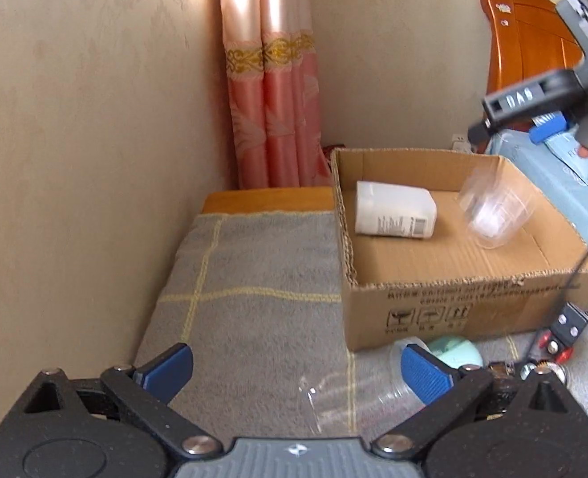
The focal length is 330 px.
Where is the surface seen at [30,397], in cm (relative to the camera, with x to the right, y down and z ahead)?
(-7.4, 4.2, 6.3)

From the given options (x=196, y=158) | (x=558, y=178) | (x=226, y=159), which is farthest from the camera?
(x=558, y=178)

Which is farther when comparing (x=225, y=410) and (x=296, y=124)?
(x=296, y=124)

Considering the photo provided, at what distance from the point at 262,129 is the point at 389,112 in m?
0.830

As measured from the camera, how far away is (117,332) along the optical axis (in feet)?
0.833

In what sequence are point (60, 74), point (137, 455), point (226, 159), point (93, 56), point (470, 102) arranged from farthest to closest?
point (470, 102) → point (226, 159) → point (93, 56) → point (60, 74) → point (137, 455)

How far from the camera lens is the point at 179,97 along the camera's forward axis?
0.417 m

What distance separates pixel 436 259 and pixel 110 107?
348mm

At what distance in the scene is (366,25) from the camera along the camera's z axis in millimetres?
1045

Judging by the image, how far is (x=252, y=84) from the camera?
56.5 cm

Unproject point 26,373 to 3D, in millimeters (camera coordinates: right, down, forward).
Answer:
(-162, 76, 139)

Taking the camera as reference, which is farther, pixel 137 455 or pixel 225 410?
pixel 225 410

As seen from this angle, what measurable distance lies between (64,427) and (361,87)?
1350mm

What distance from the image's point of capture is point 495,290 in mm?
214

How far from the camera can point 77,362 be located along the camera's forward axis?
19.2 cm

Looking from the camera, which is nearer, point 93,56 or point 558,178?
point 93,56

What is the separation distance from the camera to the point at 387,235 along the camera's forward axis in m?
0.340

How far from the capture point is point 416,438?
0.055 m

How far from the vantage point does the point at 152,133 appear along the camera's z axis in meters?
0.342

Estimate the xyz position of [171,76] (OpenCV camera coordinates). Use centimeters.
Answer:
(-16.2, -22.1, 38.7)

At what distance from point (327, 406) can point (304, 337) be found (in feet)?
0.215

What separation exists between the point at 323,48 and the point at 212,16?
696 mm

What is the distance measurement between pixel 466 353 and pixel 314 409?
0.411ft
